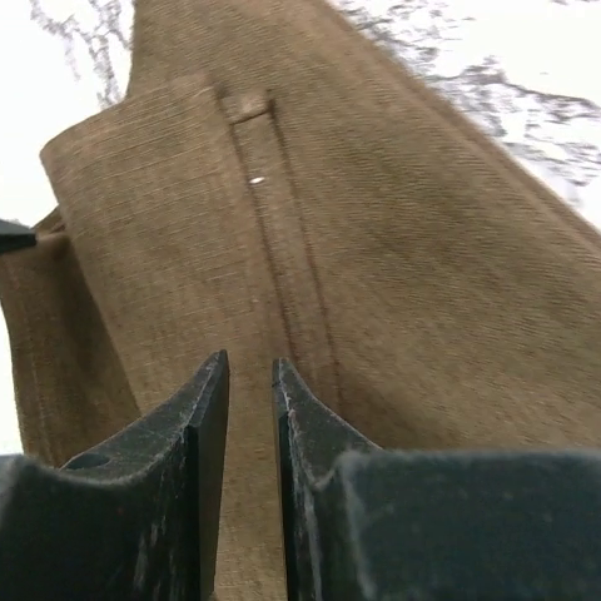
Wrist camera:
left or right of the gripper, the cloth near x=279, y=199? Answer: That's right.
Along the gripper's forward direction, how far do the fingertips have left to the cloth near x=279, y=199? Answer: Estimated 5.7 cm.
